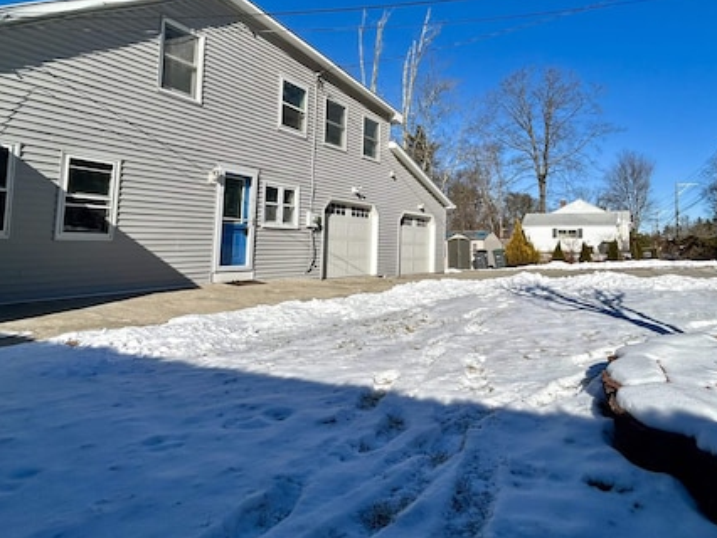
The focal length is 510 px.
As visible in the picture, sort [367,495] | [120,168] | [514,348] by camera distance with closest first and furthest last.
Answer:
[367,495] < [514,348] < [120,168]

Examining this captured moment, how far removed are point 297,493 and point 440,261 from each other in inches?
645

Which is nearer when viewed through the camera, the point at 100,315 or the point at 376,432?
the point at 376,432

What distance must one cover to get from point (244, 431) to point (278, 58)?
10582mm

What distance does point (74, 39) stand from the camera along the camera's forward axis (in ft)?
25.1

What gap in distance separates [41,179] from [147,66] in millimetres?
2704

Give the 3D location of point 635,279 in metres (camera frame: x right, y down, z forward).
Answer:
(6.10, 0.23, 10.89)

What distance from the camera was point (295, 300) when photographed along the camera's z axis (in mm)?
8340

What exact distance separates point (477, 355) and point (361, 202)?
10.2m

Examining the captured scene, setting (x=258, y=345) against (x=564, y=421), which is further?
(x=258, y=345)

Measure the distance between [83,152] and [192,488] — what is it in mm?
7146

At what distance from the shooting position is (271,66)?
11.5m

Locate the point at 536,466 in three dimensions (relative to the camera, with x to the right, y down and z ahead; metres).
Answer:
(0.80, 0.88, 2.34)

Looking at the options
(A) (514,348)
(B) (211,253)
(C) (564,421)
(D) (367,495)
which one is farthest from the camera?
(B) (211,253)

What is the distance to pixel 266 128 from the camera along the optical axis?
1129 centimetres

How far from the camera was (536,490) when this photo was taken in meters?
2.13

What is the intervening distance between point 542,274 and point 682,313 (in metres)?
8.28

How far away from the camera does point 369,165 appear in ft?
48.3

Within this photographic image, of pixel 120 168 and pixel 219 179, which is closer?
pixel 120 168

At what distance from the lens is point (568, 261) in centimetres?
2416

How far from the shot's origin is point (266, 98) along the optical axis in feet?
37.2

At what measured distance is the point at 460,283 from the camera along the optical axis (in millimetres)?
11541

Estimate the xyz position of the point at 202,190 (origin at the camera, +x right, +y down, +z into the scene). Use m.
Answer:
(-2.98, -1.54, 9.87)
